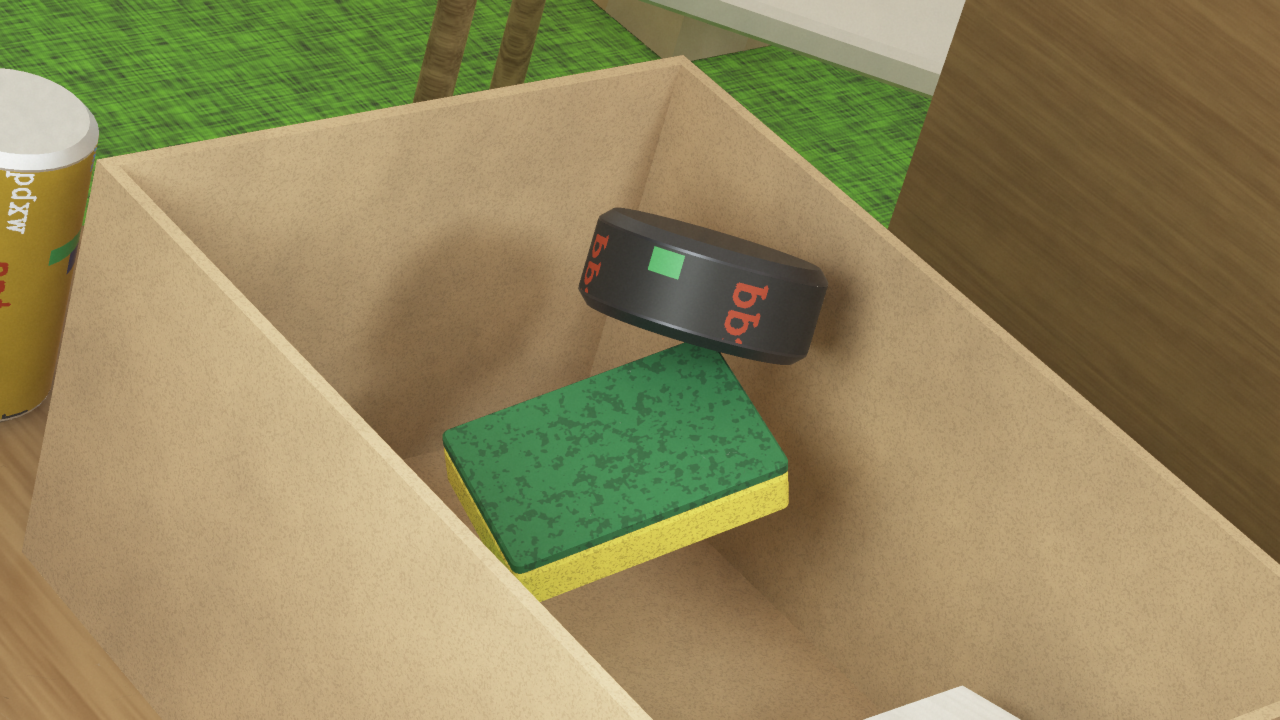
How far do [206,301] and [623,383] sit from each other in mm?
172

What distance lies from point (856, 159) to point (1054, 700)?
211.3cm

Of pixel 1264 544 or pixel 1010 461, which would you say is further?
pixel 1264 544

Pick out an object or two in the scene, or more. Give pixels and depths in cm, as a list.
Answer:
- can (702, 286): 122.3 cm

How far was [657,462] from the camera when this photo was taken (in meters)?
1.233

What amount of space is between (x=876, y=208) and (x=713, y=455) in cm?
206.0

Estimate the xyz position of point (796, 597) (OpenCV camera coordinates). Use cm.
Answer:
(6.0, 9.0, 135.3)

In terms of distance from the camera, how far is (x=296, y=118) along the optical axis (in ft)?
10.352

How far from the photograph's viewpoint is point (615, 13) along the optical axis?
344.2cm

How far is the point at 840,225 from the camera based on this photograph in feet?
4.246

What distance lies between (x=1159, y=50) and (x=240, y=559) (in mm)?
690

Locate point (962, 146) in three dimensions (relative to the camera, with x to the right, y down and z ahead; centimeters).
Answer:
(16.5, -10.9, 181.7)

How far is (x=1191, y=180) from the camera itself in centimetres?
170.5

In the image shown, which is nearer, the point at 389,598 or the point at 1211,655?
the point at 389,598

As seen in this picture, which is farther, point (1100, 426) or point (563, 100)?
point (563, 100)

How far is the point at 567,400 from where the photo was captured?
4.114 feet

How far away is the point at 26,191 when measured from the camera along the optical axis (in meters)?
1.277

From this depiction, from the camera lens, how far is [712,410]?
1248mm
